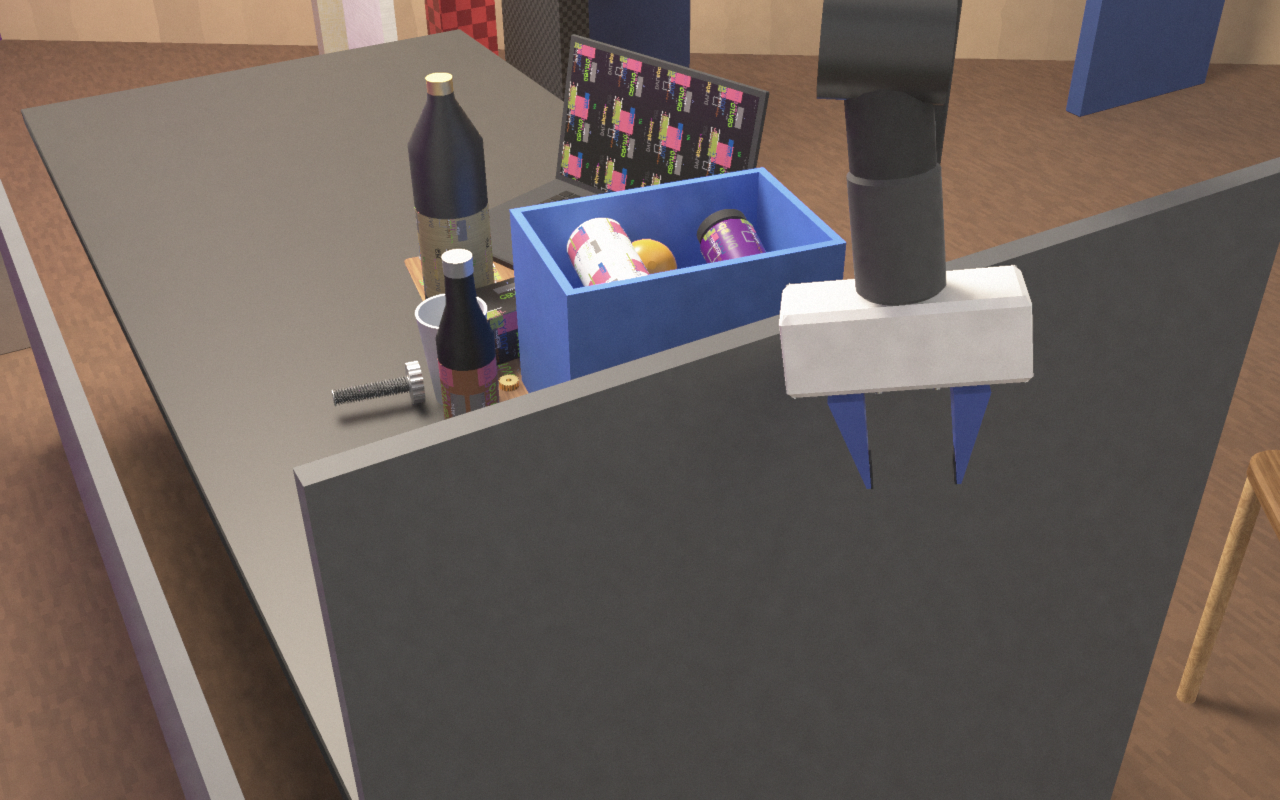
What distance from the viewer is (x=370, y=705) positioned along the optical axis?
82.4 centimetres

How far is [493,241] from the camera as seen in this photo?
1780 millimetres

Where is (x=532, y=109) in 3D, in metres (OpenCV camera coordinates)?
(-0.184, -0.498, 2.211)

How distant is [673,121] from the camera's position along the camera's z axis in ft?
5.830

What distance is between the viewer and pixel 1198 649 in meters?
1.931

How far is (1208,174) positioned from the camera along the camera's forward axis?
3590 mm

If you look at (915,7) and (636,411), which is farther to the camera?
(636,411)

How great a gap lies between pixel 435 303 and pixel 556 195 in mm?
498

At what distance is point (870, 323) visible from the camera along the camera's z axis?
2.456 ft

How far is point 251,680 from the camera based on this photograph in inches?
80.48

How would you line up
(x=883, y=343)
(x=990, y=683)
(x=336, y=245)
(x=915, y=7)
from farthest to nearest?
1. (x=336, y=245)
2. (x=990, y=683)
3. (x=883, y=343)
4. (x=915, y=7)

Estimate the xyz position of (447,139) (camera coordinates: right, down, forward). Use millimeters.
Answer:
(-219, -297, 1469)

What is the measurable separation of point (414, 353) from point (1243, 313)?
0.912m

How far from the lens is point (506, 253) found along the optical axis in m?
1.750

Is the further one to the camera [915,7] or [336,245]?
[336,245]

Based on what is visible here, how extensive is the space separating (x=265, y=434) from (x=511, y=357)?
0.981 feet

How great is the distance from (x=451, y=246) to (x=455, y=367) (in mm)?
267

